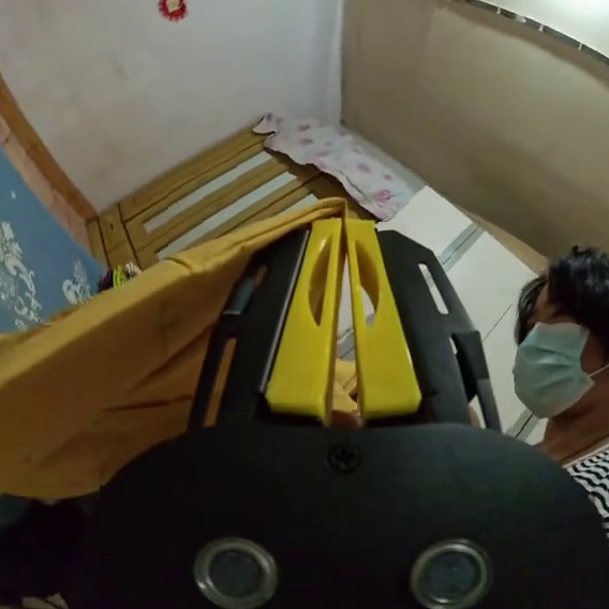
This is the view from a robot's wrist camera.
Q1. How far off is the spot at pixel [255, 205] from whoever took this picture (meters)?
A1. It's 2.72 m away.

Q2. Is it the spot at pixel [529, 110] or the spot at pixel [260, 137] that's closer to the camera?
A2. It's the spot at pixel [529, 110].

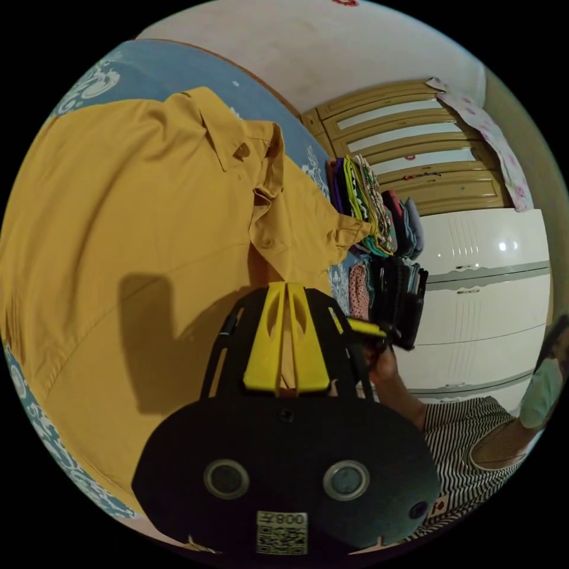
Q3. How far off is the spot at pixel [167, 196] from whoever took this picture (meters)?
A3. It's 0.16 m away.

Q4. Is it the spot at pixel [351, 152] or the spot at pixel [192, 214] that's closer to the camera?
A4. It's the spot at pixel [192, 214].

